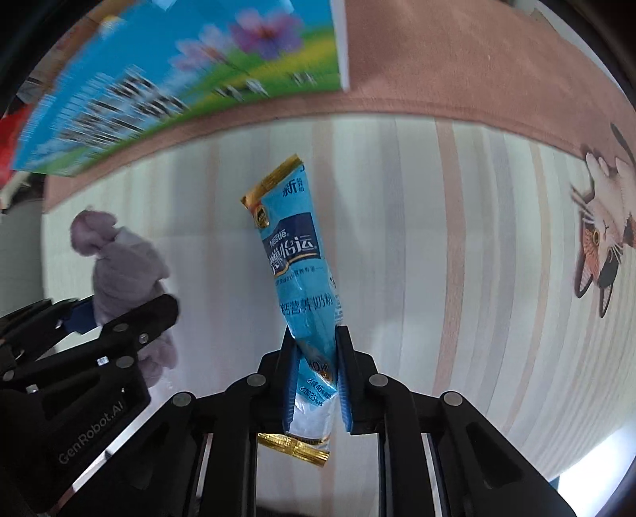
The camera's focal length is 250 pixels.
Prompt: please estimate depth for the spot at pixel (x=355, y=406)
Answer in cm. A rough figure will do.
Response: 7

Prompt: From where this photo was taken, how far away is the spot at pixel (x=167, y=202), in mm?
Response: 196

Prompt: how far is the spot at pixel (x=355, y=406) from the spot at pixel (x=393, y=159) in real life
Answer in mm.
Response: 165

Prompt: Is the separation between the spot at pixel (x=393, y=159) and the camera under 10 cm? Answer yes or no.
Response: no

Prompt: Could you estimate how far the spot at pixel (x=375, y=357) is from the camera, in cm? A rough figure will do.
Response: 18

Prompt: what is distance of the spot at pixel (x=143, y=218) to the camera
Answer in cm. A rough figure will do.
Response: 20

